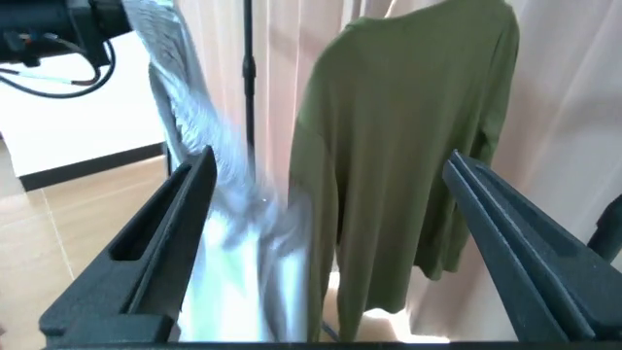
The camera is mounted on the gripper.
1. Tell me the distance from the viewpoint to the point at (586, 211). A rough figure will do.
573 millimetres
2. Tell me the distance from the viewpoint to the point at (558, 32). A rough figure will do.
501 millimetres
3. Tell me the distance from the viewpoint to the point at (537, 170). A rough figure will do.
603 millimetres
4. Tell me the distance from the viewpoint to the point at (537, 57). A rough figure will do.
532 millimetres
